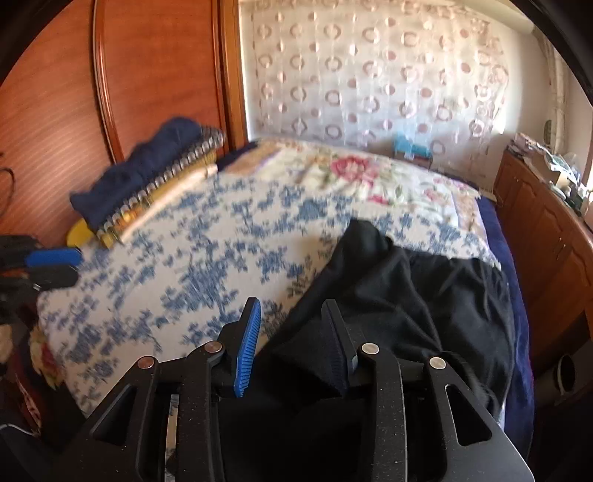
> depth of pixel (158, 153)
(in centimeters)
34.1
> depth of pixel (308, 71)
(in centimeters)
155.9
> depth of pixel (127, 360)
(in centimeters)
17.5
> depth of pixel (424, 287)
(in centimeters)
21.9
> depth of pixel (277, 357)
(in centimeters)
16.7
